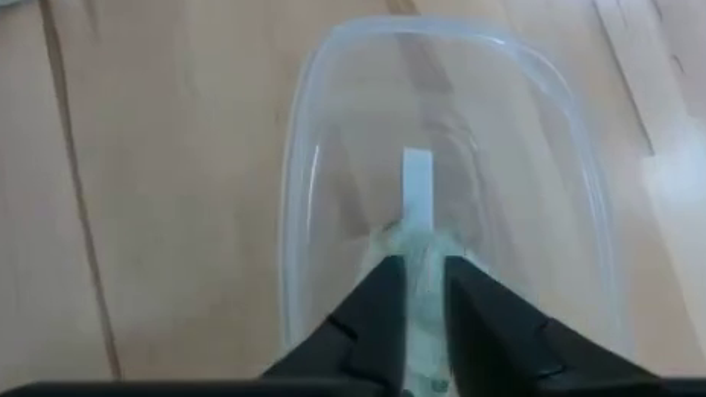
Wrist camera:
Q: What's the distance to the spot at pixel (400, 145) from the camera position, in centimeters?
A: Maybe 18.7 centimeters.
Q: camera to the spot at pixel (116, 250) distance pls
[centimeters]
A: I'd say 15.5 centimeters.
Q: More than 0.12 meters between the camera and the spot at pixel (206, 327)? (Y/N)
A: Y.
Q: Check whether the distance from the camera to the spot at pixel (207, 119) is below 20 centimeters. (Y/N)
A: Y.
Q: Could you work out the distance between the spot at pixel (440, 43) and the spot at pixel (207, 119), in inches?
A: It's about 3.8 inches.
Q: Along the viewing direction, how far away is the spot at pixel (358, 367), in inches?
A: About 2.4 inches from the camera.
